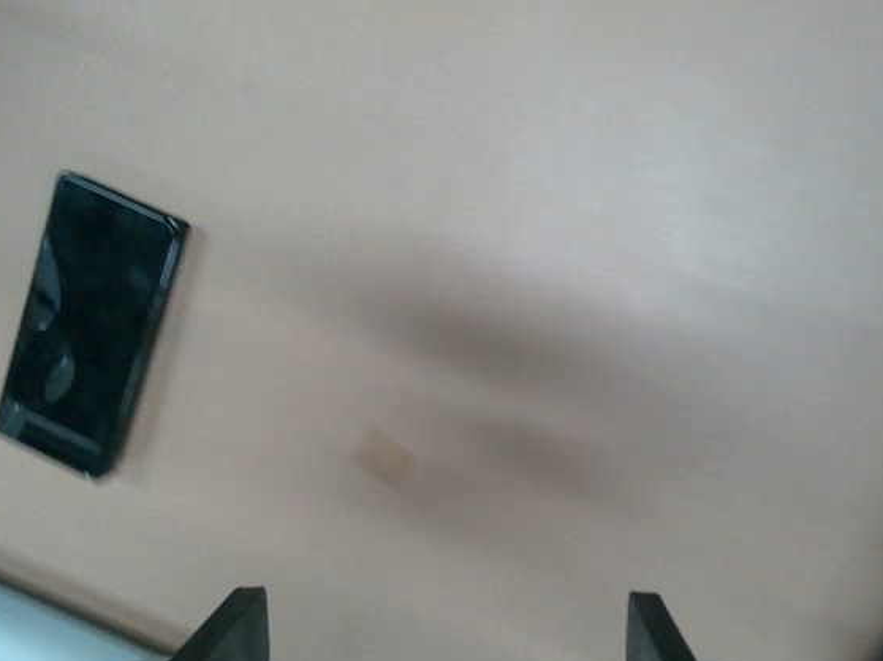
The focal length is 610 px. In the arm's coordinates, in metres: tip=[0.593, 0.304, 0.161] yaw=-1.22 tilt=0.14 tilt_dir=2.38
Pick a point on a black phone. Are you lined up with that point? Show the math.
Black phone: pixel (111, 249)
Going straight down, the gripper lands at: (509, 438)
Gap right in the image ≈ -0.213 m
Gap up in the image ≈ 0.102 m
Image right, in the arm's axes = (cos(yaw), sin(yaw)) = (cos(-1.22), sin(-1.22)) = (0.344, -0.939)
Image up, in the arm's axes = (-sin(yaw), cos(yaw)) = (0.939, 0.344)
Move = gap right × image right + gap up × image up = -0.213 × (0.344, -0.939) + 0.102 × (0.939, 0.344) = (0.023, 0.235) m
New position = tip + move = (0.593, 0.304) + (0.023, 0.235) = (0.616, 0.539) m
Length of the move = √(0.023² + 0.235²) = 0.236 m
Lined up (within 0.02 m)? 0.236 ≥ 0.02, so no
